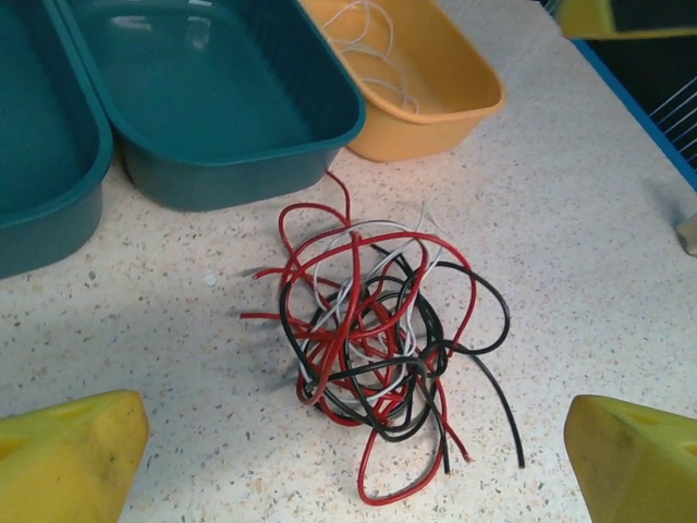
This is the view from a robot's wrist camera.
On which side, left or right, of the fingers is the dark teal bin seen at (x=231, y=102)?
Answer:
left
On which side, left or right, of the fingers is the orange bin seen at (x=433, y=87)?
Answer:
right
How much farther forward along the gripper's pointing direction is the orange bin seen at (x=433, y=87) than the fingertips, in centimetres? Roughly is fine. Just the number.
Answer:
40
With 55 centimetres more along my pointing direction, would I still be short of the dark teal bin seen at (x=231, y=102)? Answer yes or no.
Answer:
no
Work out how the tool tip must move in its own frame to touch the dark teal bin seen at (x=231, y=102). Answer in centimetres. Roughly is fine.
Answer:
left: 10, up: 3 and forward: 29
